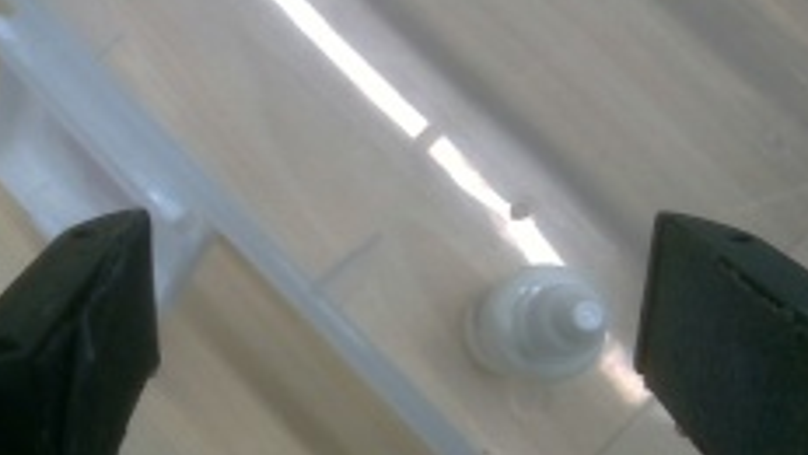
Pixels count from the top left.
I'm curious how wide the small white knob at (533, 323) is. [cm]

4.4cm

